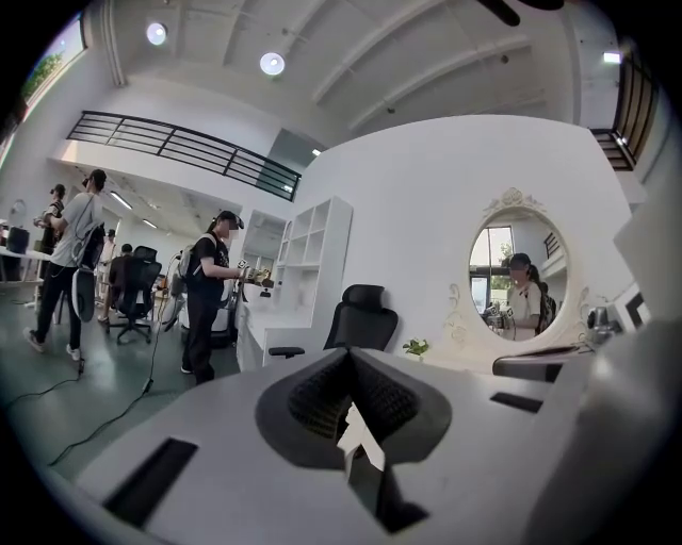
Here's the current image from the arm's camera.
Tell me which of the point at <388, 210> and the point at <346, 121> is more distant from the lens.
point at <346, 121>

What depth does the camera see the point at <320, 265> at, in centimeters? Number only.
123

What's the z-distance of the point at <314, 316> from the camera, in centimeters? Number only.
118

